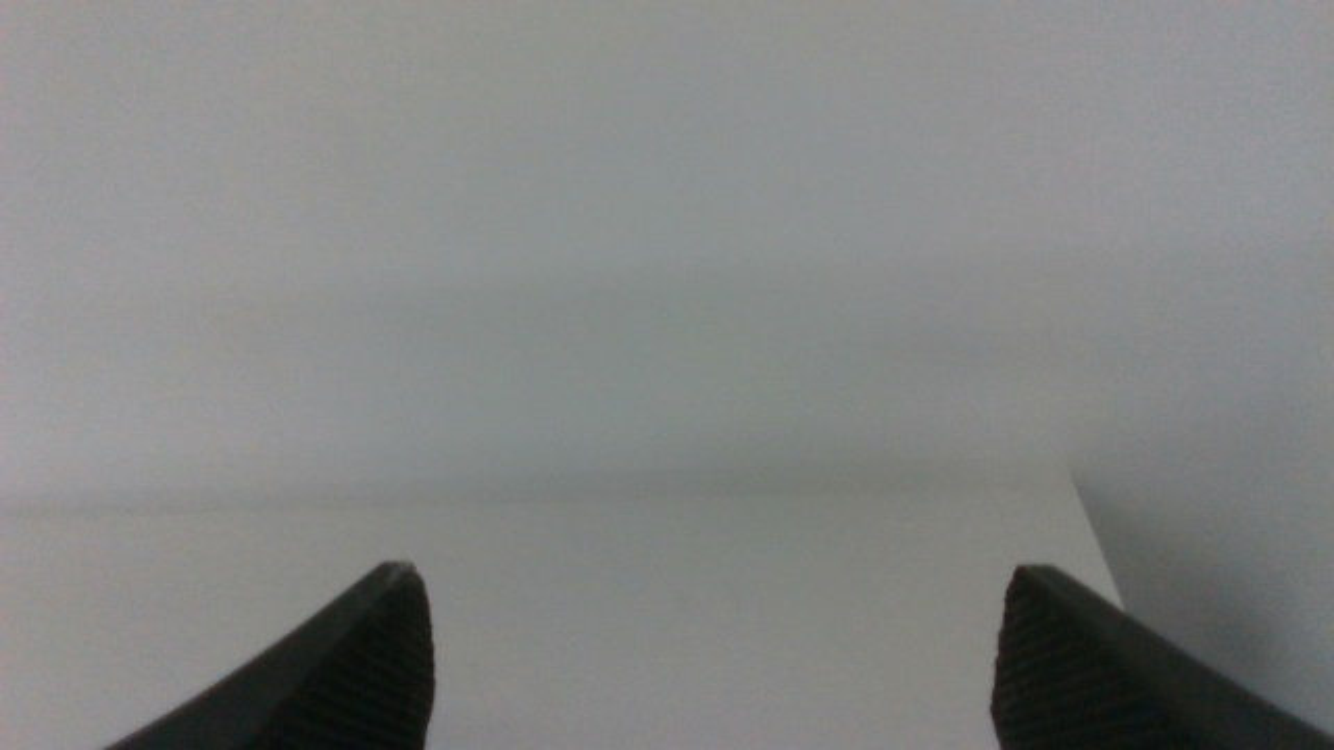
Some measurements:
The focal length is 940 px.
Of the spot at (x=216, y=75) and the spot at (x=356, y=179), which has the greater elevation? spot at (x=216, y=75)
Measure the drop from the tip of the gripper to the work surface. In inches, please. 14.4
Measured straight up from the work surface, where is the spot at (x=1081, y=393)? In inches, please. 2.8
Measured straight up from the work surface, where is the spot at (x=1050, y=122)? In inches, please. 9.6
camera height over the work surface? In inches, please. 18.2
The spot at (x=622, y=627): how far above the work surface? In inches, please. 0.0
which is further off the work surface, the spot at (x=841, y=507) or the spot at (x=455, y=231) spot at (x=455, y=231)
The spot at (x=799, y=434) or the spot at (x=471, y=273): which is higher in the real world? spot at (x=471, y=273)
